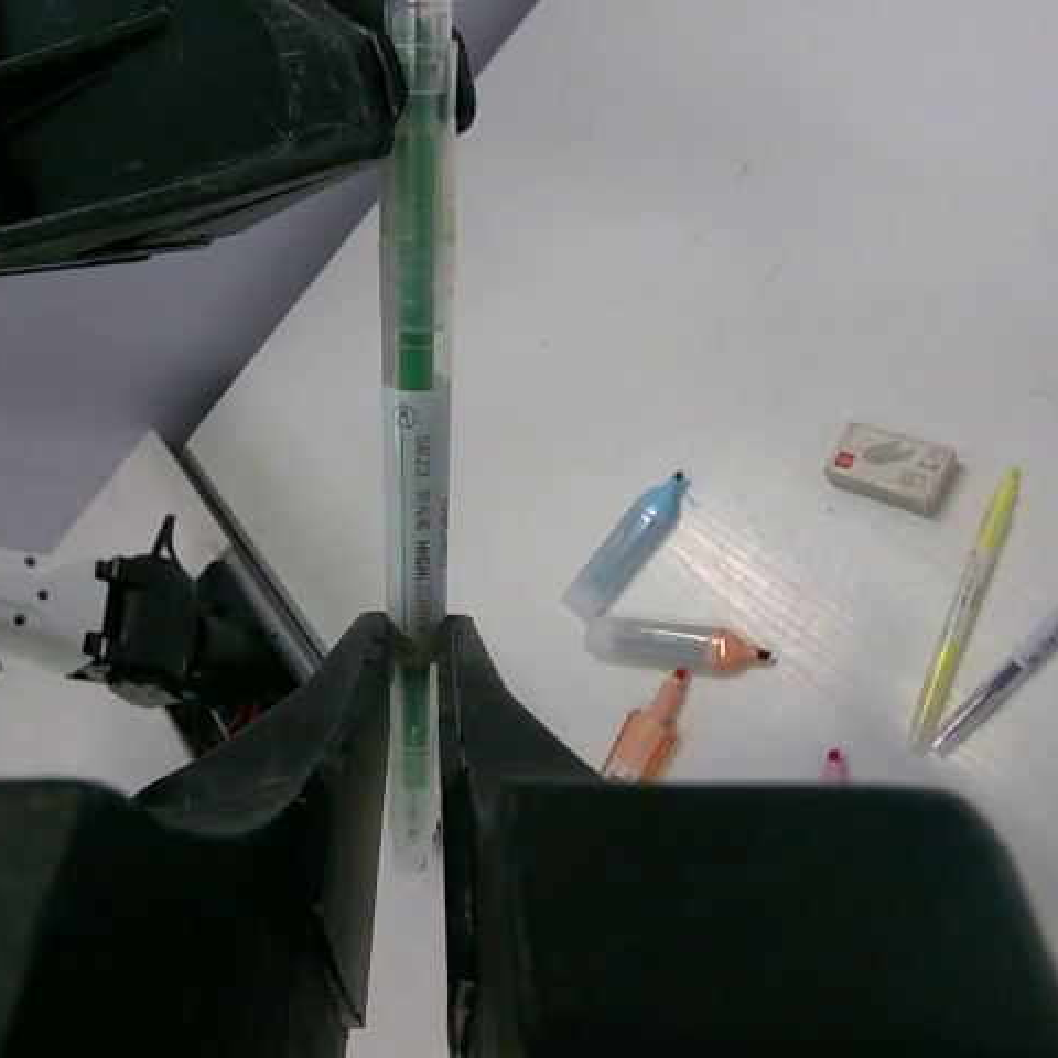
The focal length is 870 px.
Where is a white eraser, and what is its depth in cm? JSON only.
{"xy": [891, 466], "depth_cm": 43.4}
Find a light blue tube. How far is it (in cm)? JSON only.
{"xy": [624, 545], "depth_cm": 50.8}
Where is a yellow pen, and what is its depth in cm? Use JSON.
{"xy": [964, 600], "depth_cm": 40.5}
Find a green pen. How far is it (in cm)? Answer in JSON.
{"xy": [413, 441], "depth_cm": 12.5}
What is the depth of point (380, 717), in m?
0.096
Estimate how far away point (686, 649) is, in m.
0.461
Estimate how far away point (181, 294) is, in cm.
76.9
